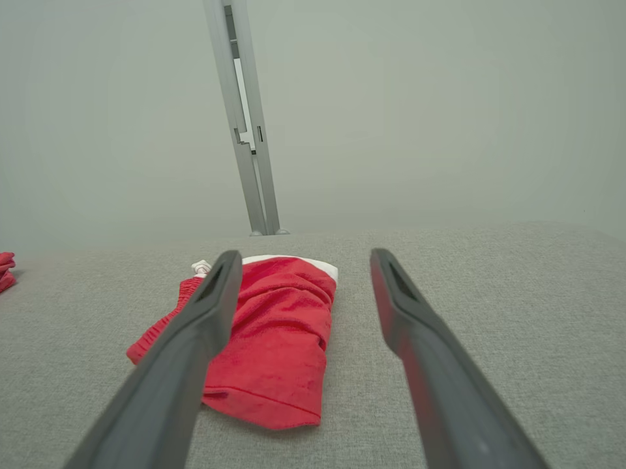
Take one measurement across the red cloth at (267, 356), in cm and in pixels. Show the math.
True span ~ 13.9 cm
Endpoints: (259, 424), (279, 257)
Span in the image = sqrt((279 - 259)**2 + (424 - 257)**2) = 168 px
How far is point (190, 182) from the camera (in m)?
0.810
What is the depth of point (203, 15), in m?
0.653
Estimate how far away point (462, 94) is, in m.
0.659
